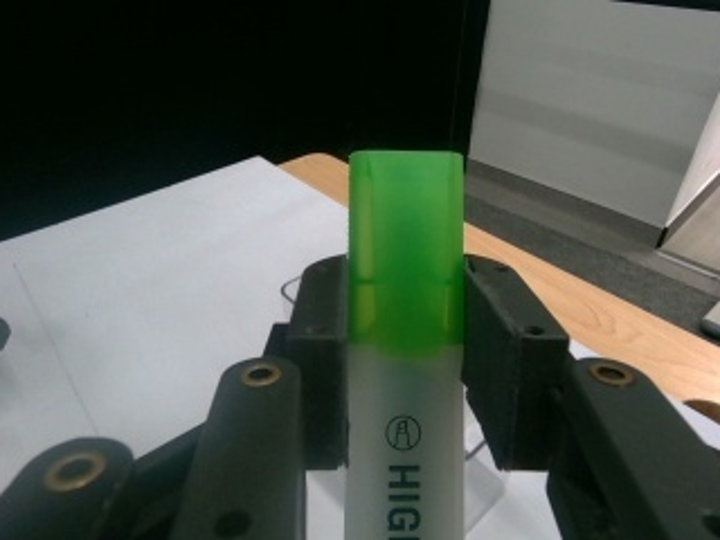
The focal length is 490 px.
Give the depth of the point at (280, 412) relative to the camera. Tell me briefly. -> Around 6.3 cm.
Would you say the point at (523, 340) is behind the point at (97, 70), depth-wise, from the camera's view? (yes/no) -> No.
What's the range from the camera to the point at (318, 518)? Answer in a sentence. -> The depth is 26.3 cm.
Tell me how much more distant the point at (559, 284) is than the point at (475, 509). Answer in a sentence. -> I'd say 18.8 cm.
Would you say the point at (590, 185) lies more than 80 cm from where the camera is? (yes/no) -> Yes.
How distant is the point at (97, 70) from the point at (523, 340)? Tell me briefly. -> 103.2 cm
